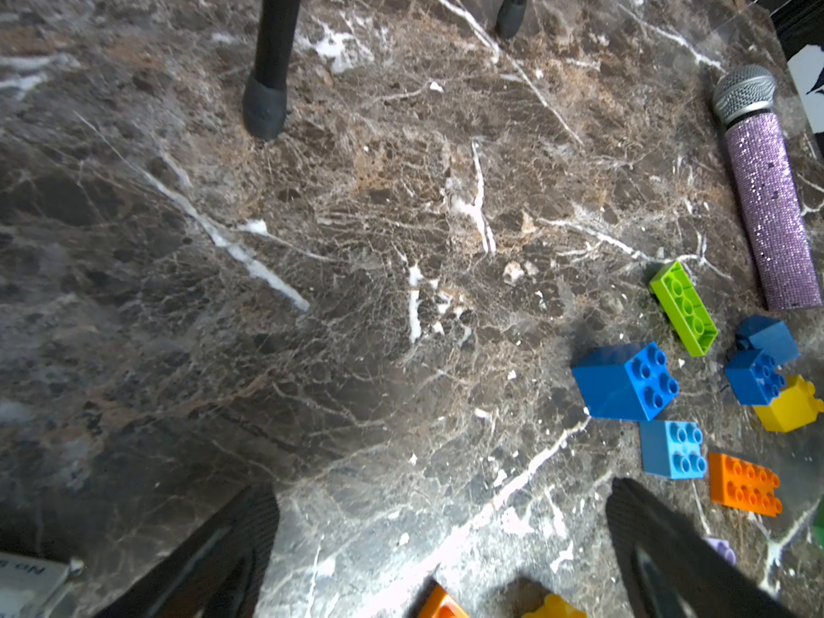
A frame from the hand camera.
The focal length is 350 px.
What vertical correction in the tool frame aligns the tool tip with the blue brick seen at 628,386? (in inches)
1.6 inches down
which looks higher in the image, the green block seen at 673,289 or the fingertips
the green block seen at 673,289
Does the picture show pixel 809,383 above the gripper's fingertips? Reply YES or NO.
YES
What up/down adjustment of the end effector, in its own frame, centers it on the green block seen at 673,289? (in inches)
1.2 inches down
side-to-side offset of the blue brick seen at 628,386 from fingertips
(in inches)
4.1 inches right
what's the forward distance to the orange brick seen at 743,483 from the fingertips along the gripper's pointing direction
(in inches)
4.3 inches
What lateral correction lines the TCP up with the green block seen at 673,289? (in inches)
7.1 inches right
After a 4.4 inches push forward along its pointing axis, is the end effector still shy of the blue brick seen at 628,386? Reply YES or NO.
NO
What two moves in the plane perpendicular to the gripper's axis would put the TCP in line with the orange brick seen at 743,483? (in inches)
8.9 inches right; 5.7 inches down
